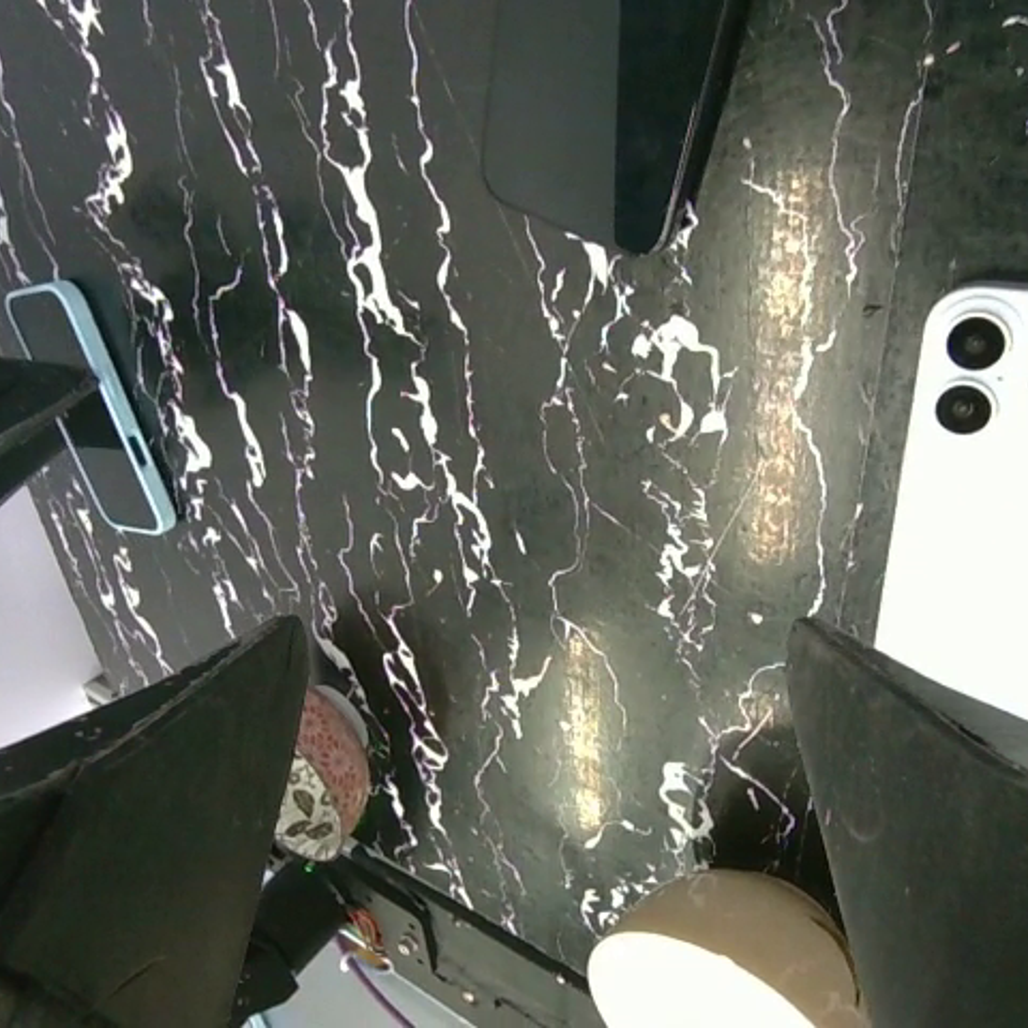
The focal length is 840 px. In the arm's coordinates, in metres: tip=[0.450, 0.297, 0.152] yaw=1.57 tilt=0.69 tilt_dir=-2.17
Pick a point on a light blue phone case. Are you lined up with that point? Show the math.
Light blue phone case: pixel (71, 300)
Spot straight below the gripper: (812, 399)
Gap right in the image ≈ -0.397 m
Gap up in the image ≈ -0.018 m, ignoring height (the point only appears above the landing spot because of the viewpoint)
Image right, in the arm's axes = (cos(yaw), sin(yaw)) = (cos(1.57), sin(1.57)) = (0.001, 1.000)
Image up, in the arm's axes = (-sin(yaw), cos(yaw)) = (-1.000, 0.001)
Move = gap right × image right + gap up × image up = -0.397 × (0.001, 1.000) + (-0.018) × (-1.000, 0.001) = (0.018, -0.397) m
Target = tip + move = (0.450, 0.297) + (0.018, -0.397) = (0.468, -0.100) m
Length of the move = √(0.018² + (-0.397)²) = 0.397 m
Lined up (within 0.02 m)? 0.397 ≥ 0.02, so no
